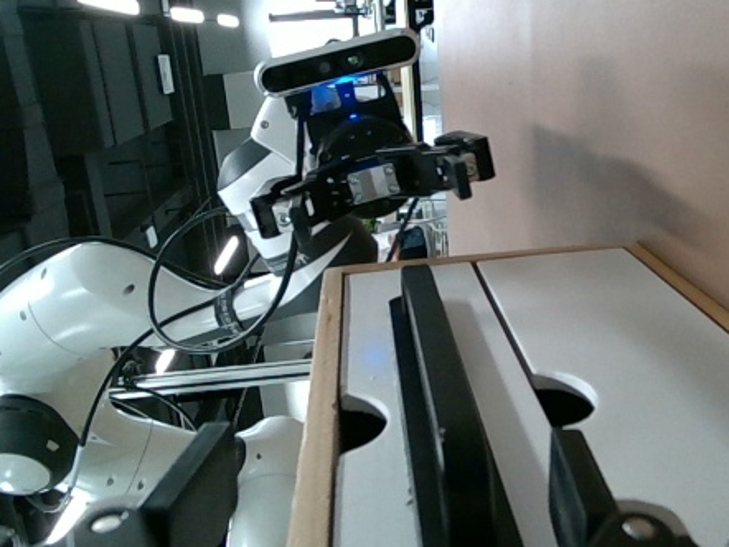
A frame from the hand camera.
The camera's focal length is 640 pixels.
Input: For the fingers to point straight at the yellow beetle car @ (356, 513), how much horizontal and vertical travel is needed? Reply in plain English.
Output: I can't spot any yellow beetle car.
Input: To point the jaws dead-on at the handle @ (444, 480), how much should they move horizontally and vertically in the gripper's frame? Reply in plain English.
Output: To center the handle @ (444, 480) on the tool axis, the gripper moves 12 mm to the right and 8 mm down.
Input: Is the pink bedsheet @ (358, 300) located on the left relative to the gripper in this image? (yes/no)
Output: I don't see any pink bedsheet in this image.
